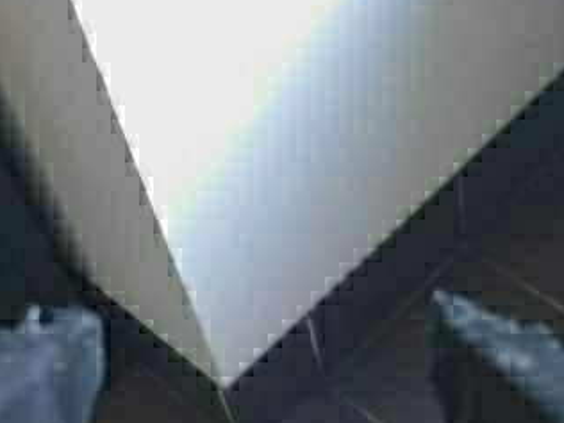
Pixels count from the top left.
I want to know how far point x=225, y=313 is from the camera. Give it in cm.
121.2

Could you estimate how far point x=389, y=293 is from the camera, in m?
1.463

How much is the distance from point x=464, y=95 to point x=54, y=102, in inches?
19.0

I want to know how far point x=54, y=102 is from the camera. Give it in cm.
103.2

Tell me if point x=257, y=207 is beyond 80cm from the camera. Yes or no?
Yes.

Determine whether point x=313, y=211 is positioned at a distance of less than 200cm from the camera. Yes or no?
Yes.

